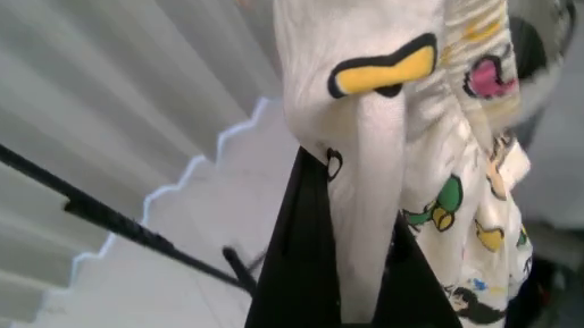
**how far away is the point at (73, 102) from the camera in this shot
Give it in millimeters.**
around 1145 millimeters

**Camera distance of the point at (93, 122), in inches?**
around 48.0 inches

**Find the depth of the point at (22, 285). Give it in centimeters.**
around 140.6 centimeters

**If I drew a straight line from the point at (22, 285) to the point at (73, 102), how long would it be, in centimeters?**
around 78.0 centimeters

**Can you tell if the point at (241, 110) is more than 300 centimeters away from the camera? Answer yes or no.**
no

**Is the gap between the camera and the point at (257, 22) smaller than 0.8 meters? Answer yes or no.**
no

